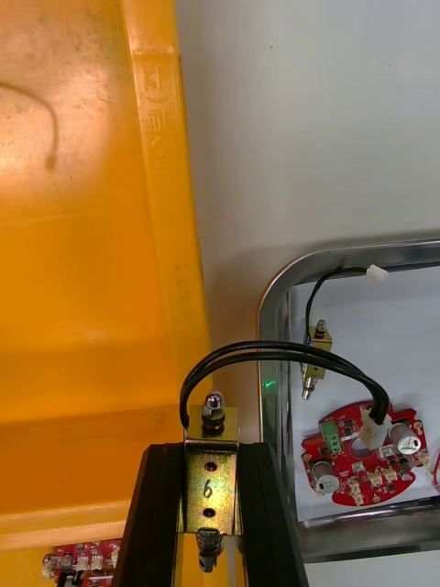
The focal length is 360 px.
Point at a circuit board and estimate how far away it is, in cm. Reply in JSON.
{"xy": [353, 473], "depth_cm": 26.8}
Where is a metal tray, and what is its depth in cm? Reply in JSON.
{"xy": [394, 528], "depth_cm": 28.6}
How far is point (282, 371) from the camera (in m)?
0.232
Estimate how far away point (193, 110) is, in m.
0.182
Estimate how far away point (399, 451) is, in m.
0.248
